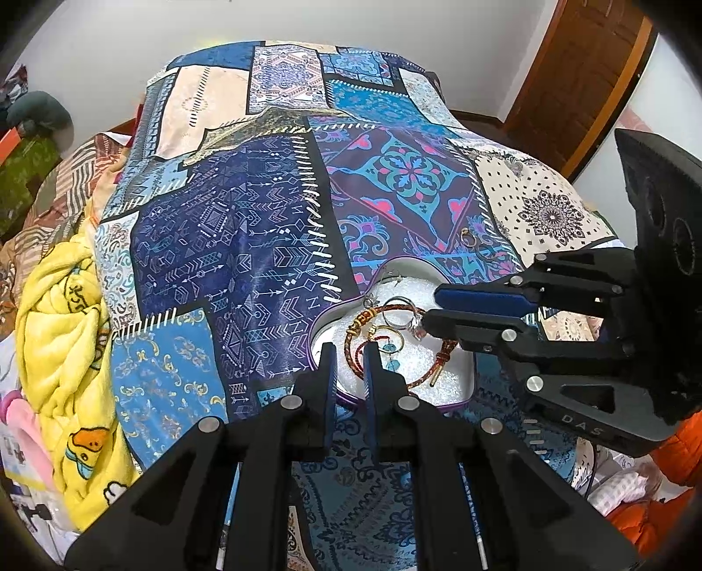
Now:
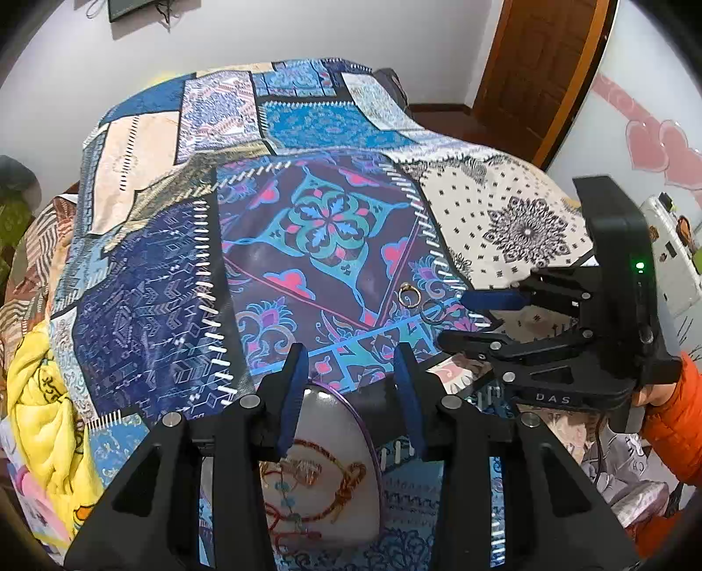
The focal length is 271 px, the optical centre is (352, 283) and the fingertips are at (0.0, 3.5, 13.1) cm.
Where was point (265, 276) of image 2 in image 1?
[362, 198]
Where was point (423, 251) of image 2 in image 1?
[476, 211]
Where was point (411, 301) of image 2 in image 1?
[469, 243]
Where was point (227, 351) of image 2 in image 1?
[329, 246]
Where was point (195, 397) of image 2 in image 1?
[290, 282]
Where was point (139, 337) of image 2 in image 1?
[235, 227]
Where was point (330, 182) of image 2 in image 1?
[409, 146]
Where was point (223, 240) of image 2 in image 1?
[327, 165]
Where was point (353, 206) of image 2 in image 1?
[429, 166]
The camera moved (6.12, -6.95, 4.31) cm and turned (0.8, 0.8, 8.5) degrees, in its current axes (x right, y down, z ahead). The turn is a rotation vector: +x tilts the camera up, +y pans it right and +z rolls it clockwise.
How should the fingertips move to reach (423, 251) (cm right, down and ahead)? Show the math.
Same point in image 1: (476, 211)
Lens distortion: too large to triangulate
Depth ≈ 24.0 cm
Right of the camera ≈ 6.5 cm
Down from the camera ≈ -2.9 cm
From the fingertips = (right, down, depth) - fingertips = (6.5, -2.9, 24.0) - (0.0, 3.5, 13.1) = (6.5, -6.4, 10.9) cm
Between the fingers? no
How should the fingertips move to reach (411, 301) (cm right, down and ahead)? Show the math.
Same point in image 1: (469, 243)
Lens distortion: too large to triangulate
Depth ≈ 21.6 cm
Right of the camera = (x - centre x) · depth / focal length = (411 - 352) · 21.6 / 271 = 4.7 cm
Down from the camera = (y - centre y) · depth / focal length = (301 - 283) · 21.6 / 271 = 1.4 cm
From the fingertips = (right, down, depth) - fingertips = (4.7, 1.4, 21.6) - (0.0, 3.5, 13.1) = (4.7, -2.1, 8.5) cm
Between the fingers? no
